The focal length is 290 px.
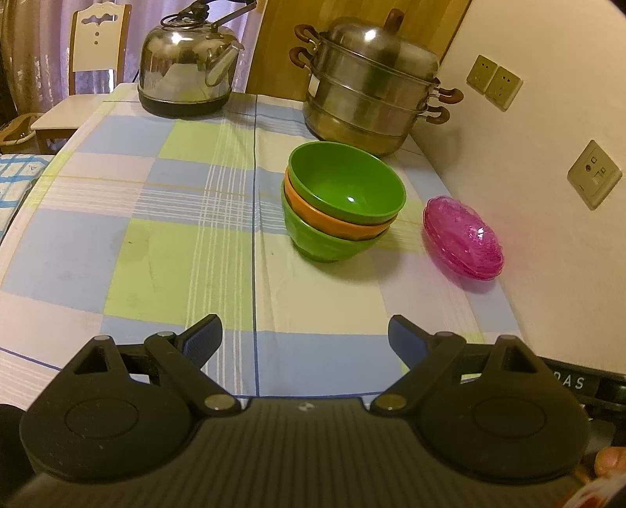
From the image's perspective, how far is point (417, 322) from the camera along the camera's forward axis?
1.232 feet

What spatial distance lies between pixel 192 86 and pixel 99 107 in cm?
25.6

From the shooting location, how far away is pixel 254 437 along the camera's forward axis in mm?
49

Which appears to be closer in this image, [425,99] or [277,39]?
[425,99]

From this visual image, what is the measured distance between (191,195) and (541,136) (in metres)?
0.64

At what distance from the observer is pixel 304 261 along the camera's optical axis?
393 millimetres

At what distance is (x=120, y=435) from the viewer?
4.2 centimetres

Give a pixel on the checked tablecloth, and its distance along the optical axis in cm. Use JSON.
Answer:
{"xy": [164, 235], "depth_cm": 35.6}

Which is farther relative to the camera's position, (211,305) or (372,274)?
(372,274)

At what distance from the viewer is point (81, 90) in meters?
1.15

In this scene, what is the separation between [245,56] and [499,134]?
656 millimetres

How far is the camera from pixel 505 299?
45.9cm

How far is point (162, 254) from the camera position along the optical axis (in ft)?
1.11

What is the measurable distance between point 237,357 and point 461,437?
276 millimetres

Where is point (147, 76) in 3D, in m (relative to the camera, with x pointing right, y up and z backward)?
(-0.330, 0.360, -0.466)

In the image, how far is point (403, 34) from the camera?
1.941 feet

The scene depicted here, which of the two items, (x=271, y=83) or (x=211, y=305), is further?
(x=271, y=83)

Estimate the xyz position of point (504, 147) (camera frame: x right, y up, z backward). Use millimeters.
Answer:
(424, 216, -486)
